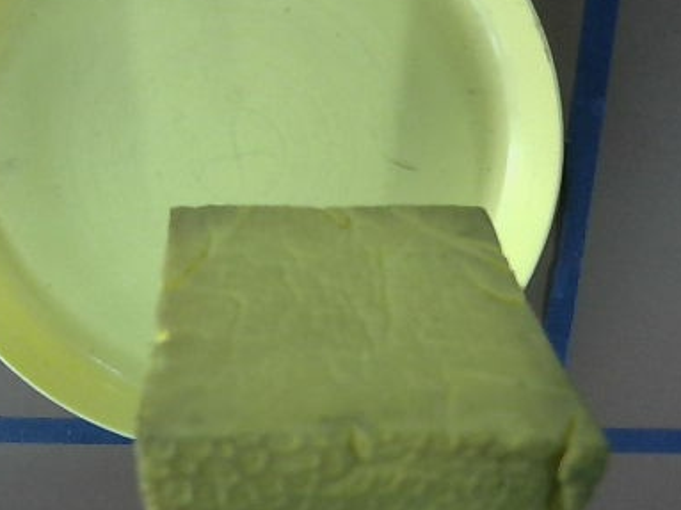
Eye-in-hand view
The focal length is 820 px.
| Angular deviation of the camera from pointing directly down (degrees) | 23° |
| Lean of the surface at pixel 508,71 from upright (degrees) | 59° |
